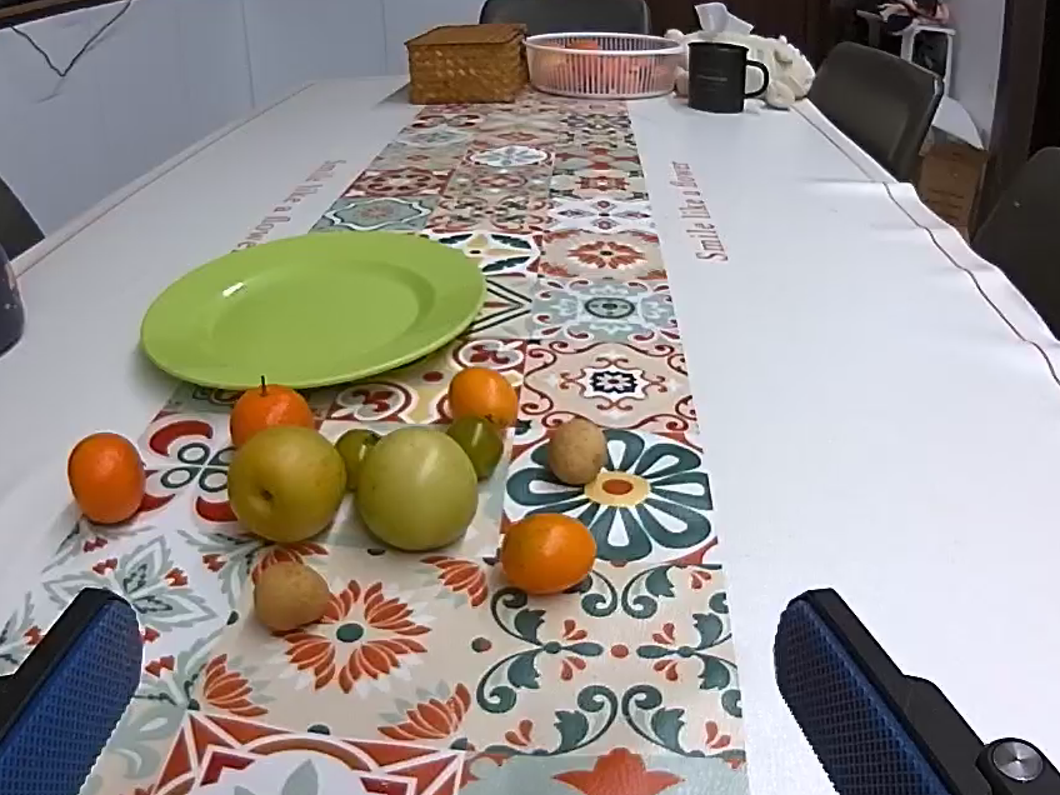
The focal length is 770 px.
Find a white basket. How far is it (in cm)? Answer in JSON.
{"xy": [569, 65], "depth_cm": 111.1}
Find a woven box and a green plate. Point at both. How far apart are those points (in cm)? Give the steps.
Woven box: at (464, 59), depth: about 107.9 cm
Green plate: at (325, 308), depth: about 51.2 cm
Gap in the image plane: about 42.4 cm
Depth gap = 107.9 - 51.2 = 56.7 cm
Distance = sqrt(gap in the image plane^2 + depth gap^2) = sqrt(42.4^2 + 56.7^2) = 70.8 cm
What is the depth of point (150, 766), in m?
0.23
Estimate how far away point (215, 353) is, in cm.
45.9
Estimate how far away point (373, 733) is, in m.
0.24
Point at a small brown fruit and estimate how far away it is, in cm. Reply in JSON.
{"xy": [291, 595], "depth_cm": 27.1}
